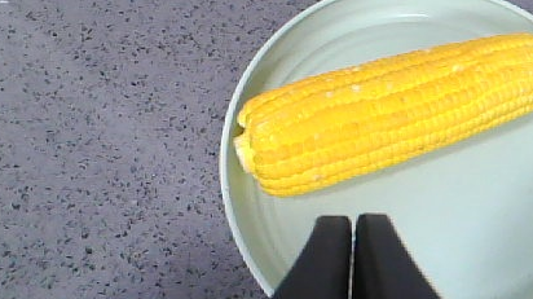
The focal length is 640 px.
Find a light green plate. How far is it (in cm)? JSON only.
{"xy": [518, 219], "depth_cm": 30.2}
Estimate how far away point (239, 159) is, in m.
0.28
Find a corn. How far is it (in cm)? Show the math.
Position in the image: (322, 130)
Endpoints: (404, 53), (435, 147)
Apparent size = sqrt((435 - 404)^2 + (147 - 53)^2) = 99 px
Real size: about 4.5 cm
Depth = focal length * real size / apparent size = 640 * 4.5 / 99 = 29.1 cm
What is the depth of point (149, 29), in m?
0.34
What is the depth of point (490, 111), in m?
0.29
